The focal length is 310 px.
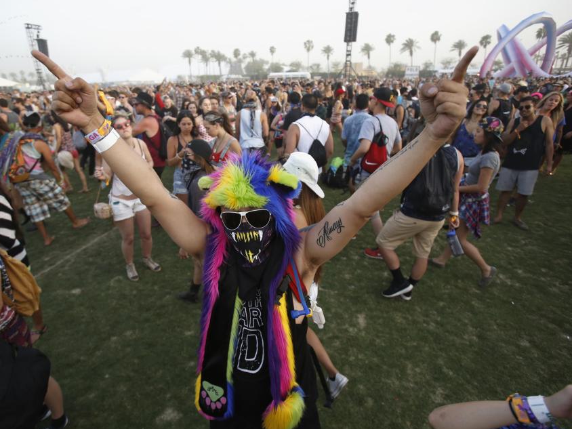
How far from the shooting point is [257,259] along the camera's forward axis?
66.4 inches

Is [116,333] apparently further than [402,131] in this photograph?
No

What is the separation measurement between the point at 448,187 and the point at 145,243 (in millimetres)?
4146

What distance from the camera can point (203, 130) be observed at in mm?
5730

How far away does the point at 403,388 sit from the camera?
9.82 feet

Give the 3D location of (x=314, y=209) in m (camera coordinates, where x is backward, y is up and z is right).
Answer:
(-2.56, 0.05, 0.23)

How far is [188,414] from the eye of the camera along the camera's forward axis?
274 cm

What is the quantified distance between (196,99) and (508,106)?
39.2 feet

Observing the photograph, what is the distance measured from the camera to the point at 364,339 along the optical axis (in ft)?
11.6

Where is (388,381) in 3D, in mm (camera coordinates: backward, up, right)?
(-3058, -1594, 973)

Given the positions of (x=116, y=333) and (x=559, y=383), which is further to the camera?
(x=116, y=333)

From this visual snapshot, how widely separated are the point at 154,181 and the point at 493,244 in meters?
5.82

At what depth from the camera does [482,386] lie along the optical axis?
3.02 m

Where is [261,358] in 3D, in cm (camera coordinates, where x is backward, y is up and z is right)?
(-169, -77, -14)

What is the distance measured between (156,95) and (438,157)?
1056cm

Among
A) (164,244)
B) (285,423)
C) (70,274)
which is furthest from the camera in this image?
(164,244)

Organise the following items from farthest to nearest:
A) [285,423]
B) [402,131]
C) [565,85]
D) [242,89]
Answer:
[242,89] > [565,85] > [402,131] > [285,423]

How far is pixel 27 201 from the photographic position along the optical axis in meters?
5.27

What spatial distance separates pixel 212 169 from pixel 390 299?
2815 mm

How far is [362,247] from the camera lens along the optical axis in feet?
17.9

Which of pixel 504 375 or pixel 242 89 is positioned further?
pixel 242 89

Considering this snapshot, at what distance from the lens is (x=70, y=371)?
313 centimetres

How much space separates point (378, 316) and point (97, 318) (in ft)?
11.5
